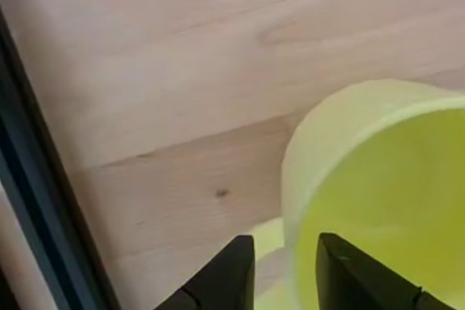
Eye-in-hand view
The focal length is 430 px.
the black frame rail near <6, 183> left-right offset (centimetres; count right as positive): -12
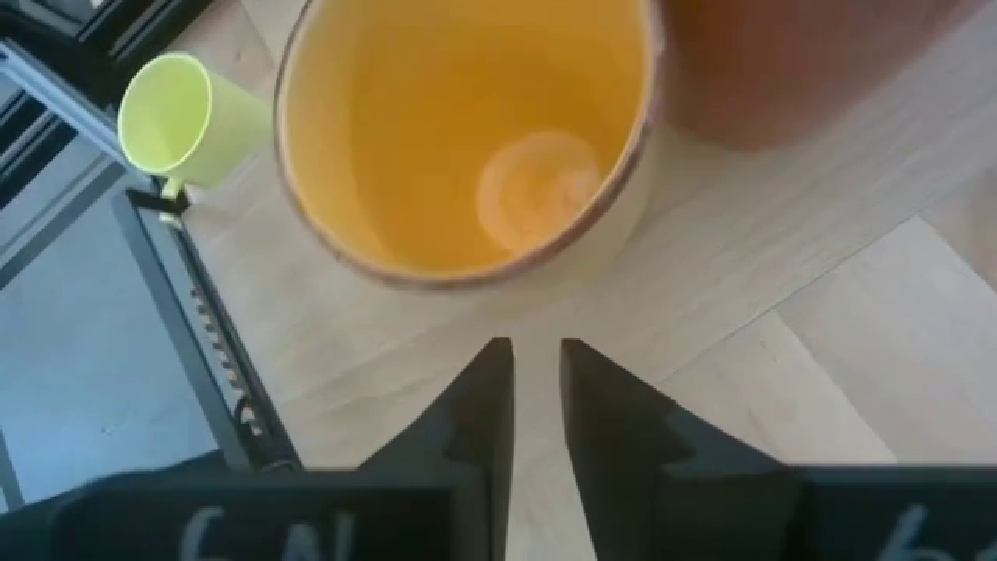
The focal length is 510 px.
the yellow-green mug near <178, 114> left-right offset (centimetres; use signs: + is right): -26
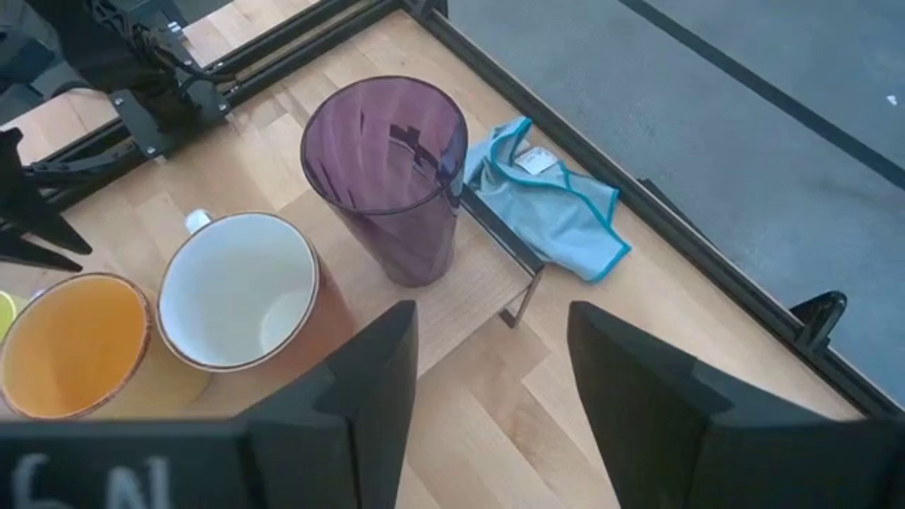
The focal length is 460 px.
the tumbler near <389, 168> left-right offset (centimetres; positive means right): -6
